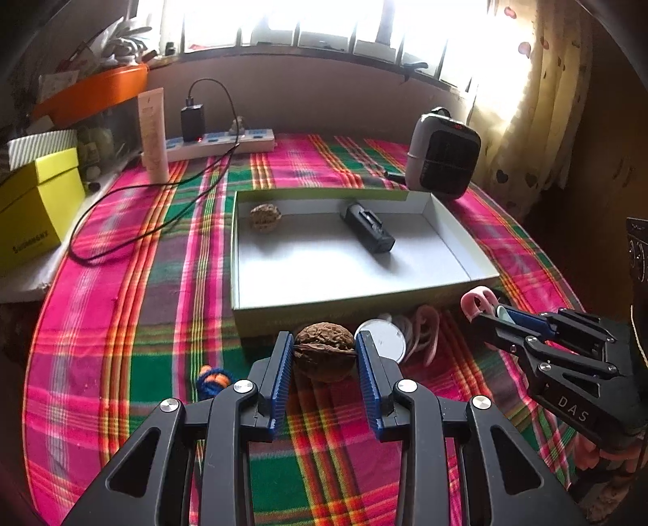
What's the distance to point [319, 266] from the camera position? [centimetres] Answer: 22.4 centimetres
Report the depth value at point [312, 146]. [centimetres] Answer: 44.8 centimetres
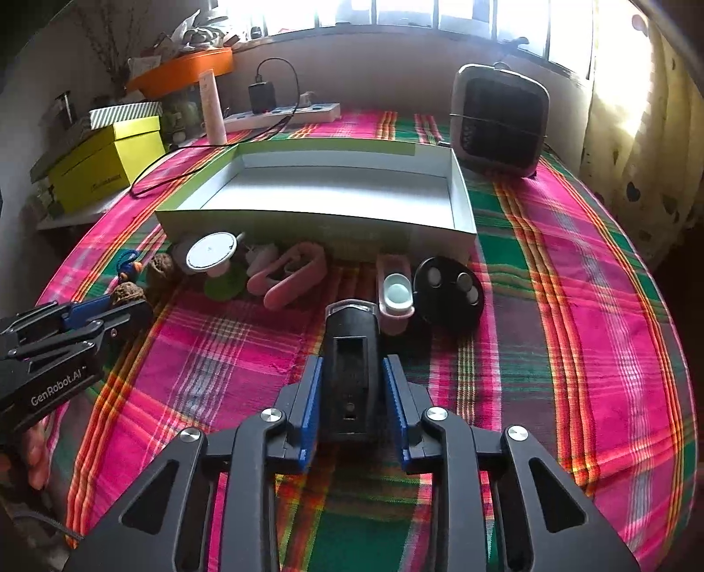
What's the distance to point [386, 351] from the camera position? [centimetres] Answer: 13.5 centimetres
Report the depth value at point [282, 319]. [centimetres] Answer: 15.0 centimetres
